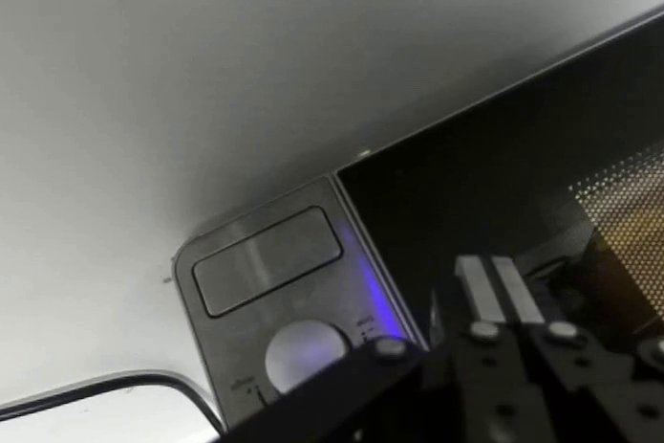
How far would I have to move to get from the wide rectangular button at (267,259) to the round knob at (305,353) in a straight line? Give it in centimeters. Close to 4.7 cm.
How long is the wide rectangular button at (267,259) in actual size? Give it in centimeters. Best guess, 6.0 cm.
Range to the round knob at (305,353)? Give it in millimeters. Roughly 239 mm.
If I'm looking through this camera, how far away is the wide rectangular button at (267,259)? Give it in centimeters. Roughly 26.7 cm.
